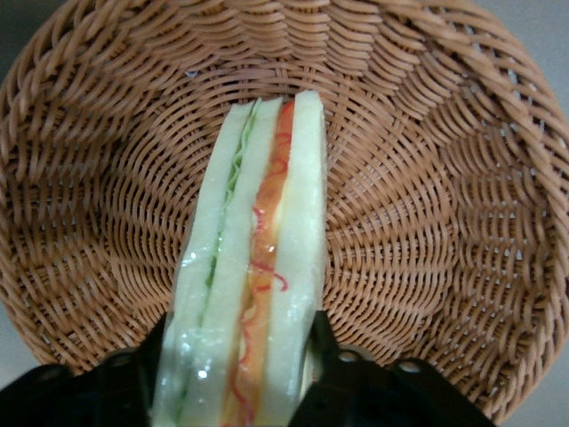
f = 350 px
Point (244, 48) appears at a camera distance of 166 millimetres.
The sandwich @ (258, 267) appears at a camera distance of 125 millimetres.
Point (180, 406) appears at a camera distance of 111 millimetres.
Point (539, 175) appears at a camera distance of 134 millimetres.
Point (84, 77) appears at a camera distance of 155 millimetres.
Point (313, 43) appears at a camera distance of 155 millimetres.
